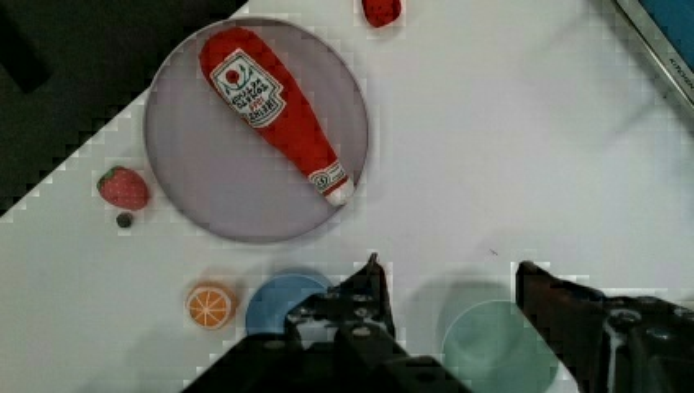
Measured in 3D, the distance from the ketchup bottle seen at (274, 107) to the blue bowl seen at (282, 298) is 22 centimetres.
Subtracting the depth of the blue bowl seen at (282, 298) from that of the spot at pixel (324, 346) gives -46 centimetres.
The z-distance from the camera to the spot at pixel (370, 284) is 14 centimetres.
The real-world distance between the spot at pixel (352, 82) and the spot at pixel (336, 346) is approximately 50 centimetres.
